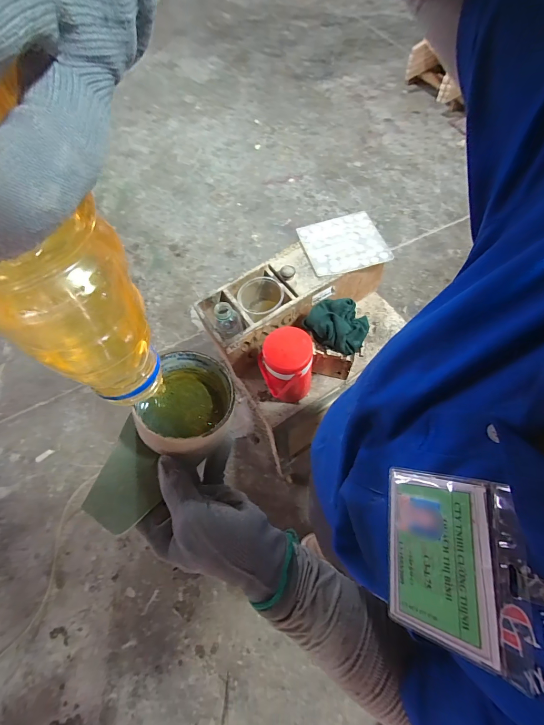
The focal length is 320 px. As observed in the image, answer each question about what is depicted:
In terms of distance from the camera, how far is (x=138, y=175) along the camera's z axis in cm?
226.9

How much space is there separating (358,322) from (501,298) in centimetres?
50.9

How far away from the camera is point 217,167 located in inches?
88.52

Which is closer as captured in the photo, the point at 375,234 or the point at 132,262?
the point at 375,234

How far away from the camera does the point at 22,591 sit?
122.2cm

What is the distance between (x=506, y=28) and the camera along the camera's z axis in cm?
17.6

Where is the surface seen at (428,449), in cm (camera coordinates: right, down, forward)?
(11.6, 6.3, 23.5)

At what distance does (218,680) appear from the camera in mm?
1050

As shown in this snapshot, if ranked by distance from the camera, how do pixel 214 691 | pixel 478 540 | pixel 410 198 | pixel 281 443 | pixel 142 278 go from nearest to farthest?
pixel 478 540, pixel 281 443, pixel 214 691, pixel 142 278, pixel 410 198

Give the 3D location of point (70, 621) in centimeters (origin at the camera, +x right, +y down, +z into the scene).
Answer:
(-70.9, 91.5, 116.4)

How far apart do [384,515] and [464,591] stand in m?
0.064

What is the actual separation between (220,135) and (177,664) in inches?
116.40

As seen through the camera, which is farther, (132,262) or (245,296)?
(132,262)

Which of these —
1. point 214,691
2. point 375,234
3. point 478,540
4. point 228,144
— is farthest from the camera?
point 228,144

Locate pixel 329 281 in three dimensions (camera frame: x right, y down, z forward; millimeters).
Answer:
(145, -204, 797)

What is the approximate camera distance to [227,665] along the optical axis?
1067 mm

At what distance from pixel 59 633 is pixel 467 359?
1588 millimetres

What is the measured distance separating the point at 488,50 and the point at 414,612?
13.75 inches

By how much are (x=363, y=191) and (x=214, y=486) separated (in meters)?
2.240

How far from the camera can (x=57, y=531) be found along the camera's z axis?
1.294m

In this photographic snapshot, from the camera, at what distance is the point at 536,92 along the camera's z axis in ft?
0.605

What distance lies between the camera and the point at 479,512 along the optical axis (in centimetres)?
19.3

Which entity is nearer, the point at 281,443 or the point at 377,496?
the point at 377,496
